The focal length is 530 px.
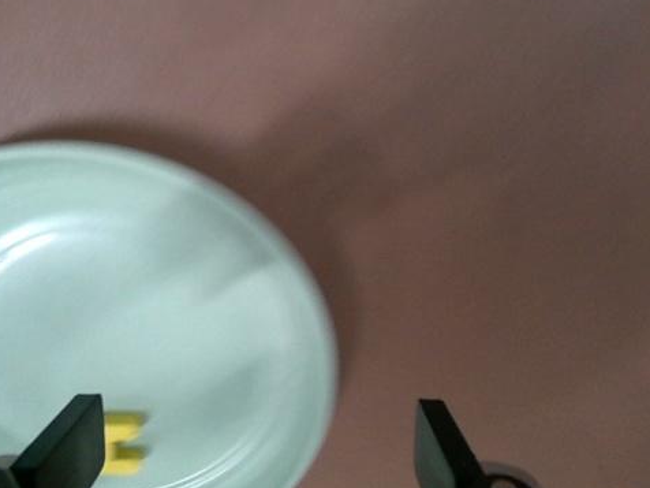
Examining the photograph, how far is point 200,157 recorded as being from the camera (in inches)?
8.10

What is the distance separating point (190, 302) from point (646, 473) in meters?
0.273

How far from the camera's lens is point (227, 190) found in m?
0.212

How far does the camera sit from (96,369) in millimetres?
228

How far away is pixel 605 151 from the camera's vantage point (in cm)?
23.3

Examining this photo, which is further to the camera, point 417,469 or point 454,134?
point 454,134

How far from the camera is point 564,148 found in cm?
22.9

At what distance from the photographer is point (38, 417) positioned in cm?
23.3

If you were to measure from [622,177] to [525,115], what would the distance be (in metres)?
0.057

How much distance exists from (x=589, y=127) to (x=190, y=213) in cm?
17.0

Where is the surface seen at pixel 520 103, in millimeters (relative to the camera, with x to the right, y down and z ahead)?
(80, -58, 219)

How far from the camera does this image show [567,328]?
26.5cm

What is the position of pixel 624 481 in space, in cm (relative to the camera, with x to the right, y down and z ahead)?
(16.8, 13.3, 31.0)

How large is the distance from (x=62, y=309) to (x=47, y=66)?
98mm

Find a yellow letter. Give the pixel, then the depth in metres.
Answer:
(123, 436), 0.234 metres

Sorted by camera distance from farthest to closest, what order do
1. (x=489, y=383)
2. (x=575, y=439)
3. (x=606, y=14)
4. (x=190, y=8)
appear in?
(x=575, y=439) > (x=489, y=383) > (x=606, y=14) > (x=190, y=8)

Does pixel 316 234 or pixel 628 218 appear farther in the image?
pixel 628 218

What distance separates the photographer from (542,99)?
0.721 ft
